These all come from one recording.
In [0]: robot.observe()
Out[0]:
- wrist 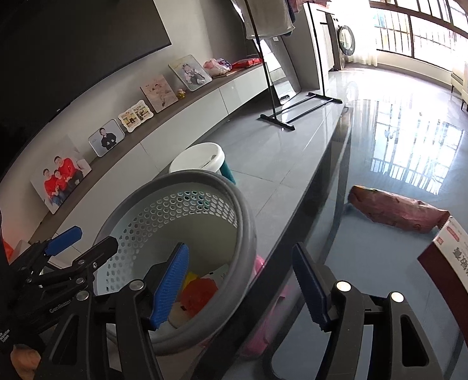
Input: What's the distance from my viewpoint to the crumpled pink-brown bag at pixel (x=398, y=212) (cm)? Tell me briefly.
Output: Estimated at 14.6 cm.
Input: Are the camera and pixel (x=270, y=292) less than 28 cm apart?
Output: Yep
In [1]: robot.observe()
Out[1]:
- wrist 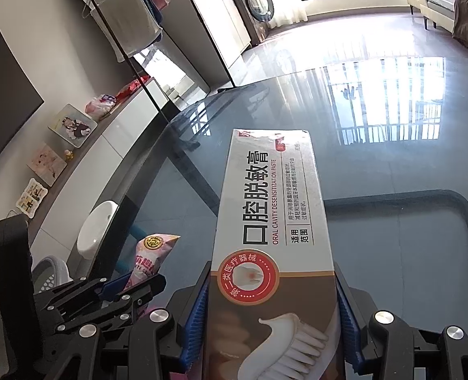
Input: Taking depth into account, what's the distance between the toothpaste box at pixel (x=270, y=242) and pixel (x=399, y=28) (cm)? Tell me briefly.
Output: Just about 265.2 cm.
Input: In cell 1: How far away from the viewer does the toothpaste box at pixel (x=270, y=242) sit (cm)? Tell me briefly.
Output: Somewhere near 10.8 cm.
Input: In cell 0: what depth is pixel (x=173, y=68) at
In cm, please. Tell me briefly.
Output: Roughly 96.9 cm.
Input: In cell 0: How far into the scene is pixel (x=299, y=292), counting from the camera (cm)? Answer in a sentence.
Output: The camera is 15.7 cm from pixel (x=299, y=292).
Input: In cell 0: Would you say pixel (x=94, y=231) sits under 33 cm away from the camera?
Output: Nope
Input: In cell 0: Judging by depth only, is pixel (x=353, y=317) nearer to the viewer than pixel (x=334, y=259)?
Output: Yep
